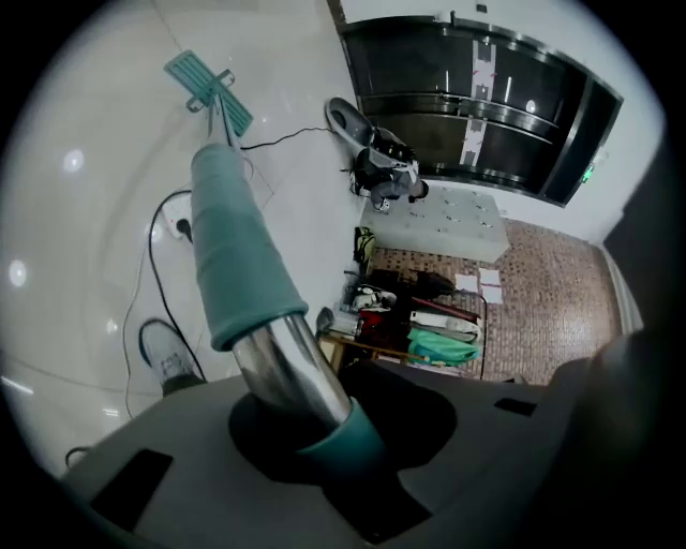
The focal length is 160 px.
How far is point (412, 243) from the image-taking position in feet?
6.199

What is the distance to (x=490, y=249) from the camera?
1.527 meters

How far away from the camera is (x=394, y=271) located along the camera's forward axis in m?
1.717

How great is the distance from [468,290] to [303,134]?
2161 mm

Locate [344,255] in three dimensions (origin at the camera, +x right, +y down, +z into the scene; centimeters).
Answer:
(1.0, -16.8, 151.8)

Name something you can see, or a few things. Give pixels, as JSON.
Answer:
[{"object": "teal sleeve", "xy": [232, 247]}]

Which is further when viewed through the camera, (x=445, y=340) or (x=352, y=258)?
(x=352, y=258)

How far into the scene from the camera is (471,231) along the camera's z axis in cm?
157.0

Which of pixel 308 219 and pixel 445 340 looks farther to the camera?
pixel 445 340

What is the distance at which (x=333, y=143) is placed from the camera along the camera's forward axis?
1004 mm

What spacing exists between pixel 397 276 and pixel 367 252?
44.2 cm

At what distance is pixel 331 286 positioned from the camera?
4.344ft

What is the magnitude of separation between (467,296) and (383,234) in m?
1.231

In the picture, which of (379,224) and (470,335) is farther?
(379,224)

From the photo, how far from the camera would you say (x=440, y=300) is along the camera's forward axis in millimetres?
1606

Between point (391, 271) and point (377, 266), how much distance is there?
1.183 feet

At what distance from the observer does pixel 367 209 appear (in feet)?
6.506

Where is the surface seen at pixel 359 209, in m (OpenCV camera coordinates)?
(0.188, -0.748, 1.812)
